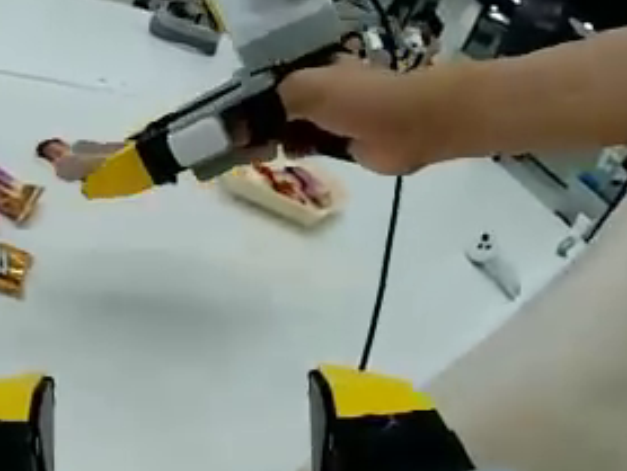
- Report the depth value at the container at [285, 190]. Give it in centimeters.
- 59.8 cm
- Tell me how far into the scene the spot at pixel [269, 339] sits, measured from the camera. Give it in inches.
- 15.5 in
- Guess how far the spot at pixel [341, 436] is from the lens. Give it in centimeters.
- 9.0 cm
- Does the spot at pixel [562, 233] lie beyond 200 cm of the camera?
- no
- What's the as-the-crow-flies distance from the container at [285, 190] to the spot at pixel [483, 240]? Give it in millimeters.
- 405 mm
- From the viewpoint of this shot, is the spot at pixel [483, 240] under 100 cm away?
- yes
